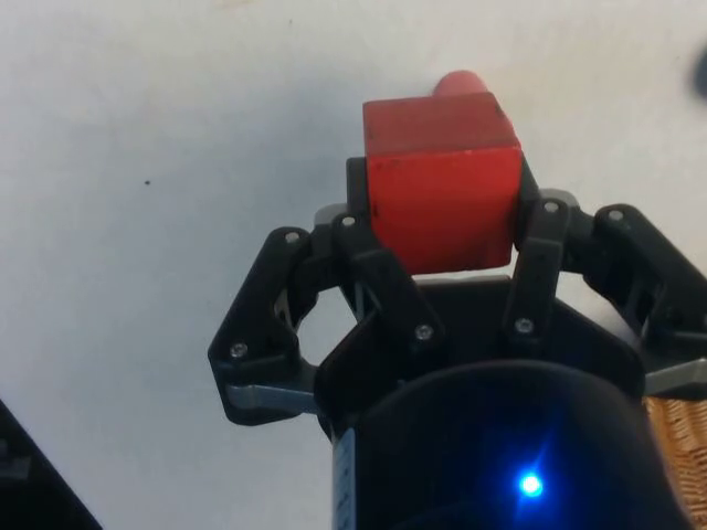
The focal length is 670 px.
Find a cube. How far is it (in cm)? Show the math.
Location: (442, 180)
Endpoints: (368, 181), (520, 172)
Size in pixels = √((520 − 368)² + (181 − 172)²) = 152 px
Physical size ≈ 4.2 cm
Depth = focal length × physical size / size in pixels = 670 × 4.2 / 152 = 18.5 cm
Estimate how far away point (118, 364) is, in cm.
46.8
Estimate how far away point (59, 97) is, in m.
0.362
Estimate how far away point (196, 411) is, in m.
0.497
